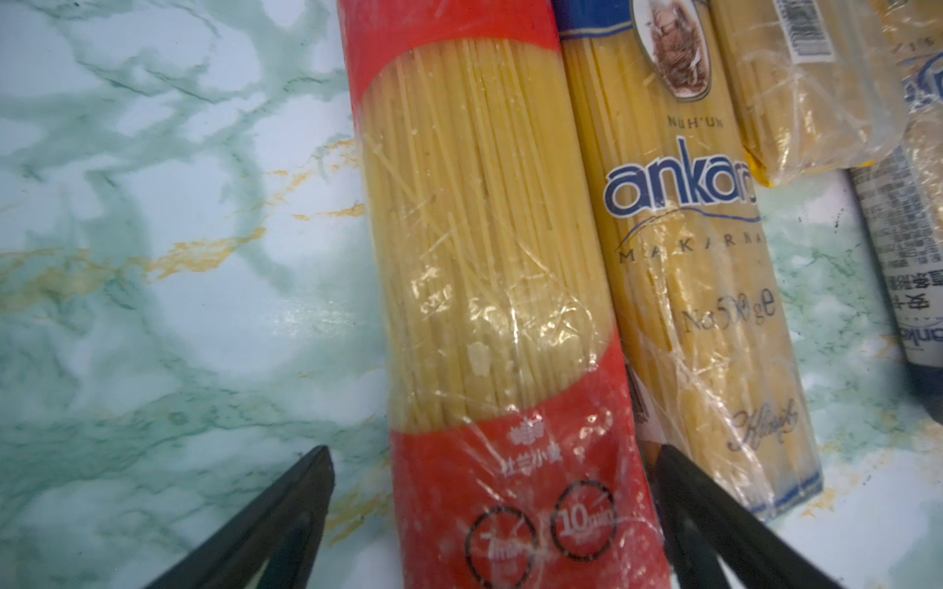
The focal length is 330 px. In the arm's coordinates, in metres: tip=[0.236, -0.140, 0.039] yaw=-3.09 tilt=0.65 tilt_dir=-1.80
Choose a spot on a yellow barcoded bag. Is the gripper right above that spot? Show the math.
Yellow barcoded bag: pixel (692, 281)
Spot straight below the gripper: (489, 463)
Gap right in the image ≈ 0.070 m
Gap up in the image ≈ 0.049 m
Image right, in the arm's axes = (cos(yaw), sin(yaw)) = (cos(-3.09), sin(-3.09)) = (-0.999, -0.052)
Image up, in the arm's axes = (-sin(yaw), cos(yaw)) = (0.052, -0.999)
Move = gap right × image right + gap up × image up = 0.070 × (-0.999, -0.052) + 0.049 × (0.052, -0.999) = (-0.067, -0.053) m
Goal = tip + move = (0.236, -0.140) + (-0.067, -0.053) = (0.169, -0.193) m
Length of the move = √((-0.067)² + (-0.053)²) = 0.085 m
Lined up (within 0.02 m)? 0.085 ≥ 0.02, so no
